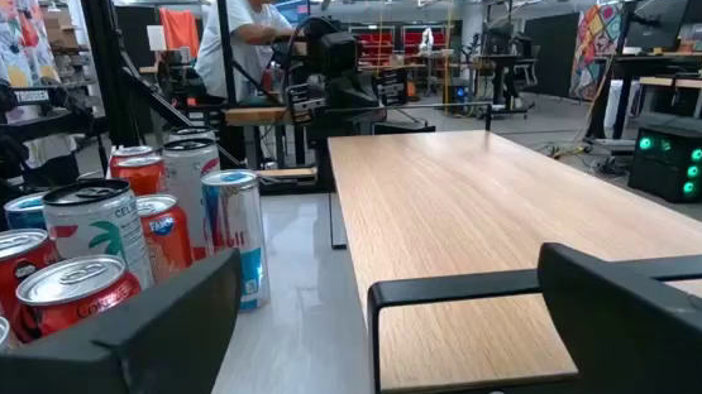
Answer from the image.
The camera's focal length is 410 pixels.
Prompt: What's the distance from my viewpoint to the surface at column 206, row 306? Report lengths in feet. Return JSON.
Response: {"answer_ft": 0.3}

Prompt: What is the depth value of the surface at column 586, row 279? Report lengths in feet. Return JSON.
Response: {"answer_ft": 0.3}

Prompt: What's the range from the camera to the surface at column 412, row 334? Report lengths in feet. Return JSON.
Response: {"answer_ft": 0.5}

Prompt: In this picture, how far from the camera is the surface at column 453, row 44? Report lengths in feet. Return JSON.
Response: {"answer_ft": 16.9}

